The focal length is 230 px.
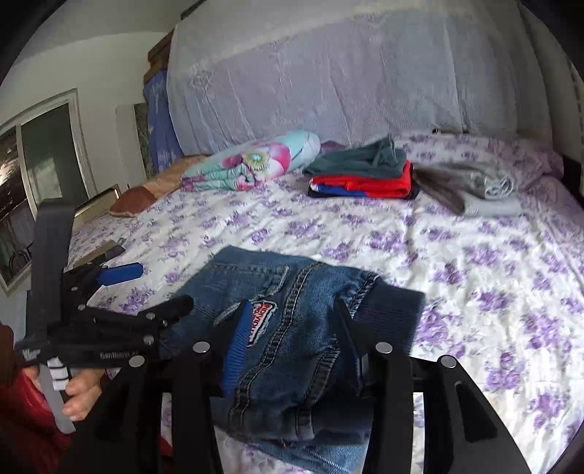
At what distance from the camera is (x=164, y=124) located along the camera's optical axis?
4.176 feet

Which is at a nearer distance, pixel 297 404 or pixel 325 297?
pixel 297 404

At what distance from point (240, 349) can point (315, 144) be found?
910 mm

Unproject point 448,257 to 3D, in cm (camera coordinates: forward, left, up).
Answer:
(26.1, -21.6, -1.2)

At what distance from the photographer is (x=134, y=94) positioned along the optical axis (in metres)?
1.211

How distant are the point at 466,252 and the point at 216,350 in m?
0.339

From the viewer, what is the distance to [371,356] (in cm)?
7.2

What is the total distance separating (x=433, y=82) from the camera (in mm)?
490

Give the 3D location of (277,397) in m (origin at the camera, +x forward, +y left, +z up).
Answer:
(0.100, 0.009, -0.079)

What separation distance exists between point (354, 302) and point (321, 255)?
7.16 inches

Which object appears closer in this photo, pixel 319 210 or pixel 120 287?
pixel 120 287

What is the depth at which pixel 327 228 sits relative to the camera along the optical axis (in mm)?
387

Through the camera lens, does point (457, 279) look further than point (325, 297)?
Yes

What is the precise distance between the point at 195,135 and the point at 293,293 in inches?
51.62

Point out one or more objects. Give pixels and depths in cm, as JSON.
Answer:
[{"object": "jeans", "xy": [292, 321], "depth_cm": 14.2}]

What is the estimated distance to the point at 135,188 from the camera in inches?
30.95

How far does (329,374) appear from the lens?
104 mm

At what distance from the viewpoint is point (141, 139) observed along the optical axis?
4.692 ft
